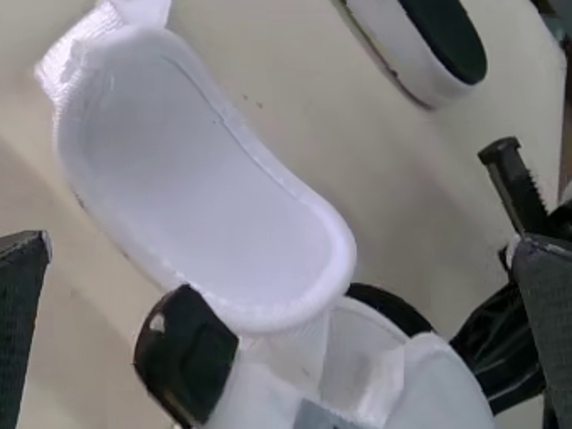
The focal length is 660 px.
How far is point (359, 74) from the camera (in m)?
0.294
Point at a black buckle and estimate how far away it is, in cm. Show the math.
Location: (182, 355)
Edges: (150, 315), (220, 396)
Size in the image = √((220 − 150)² + (396 − 315)²) = 107 px
Actual size ≈ 1.6 cm
Distance from the camera = focal length × actual size / size in the image = 660 × 1.6 / 107 = 9.9 cm
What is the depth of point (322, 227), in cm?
15.0
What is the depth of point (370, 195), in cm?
26.0
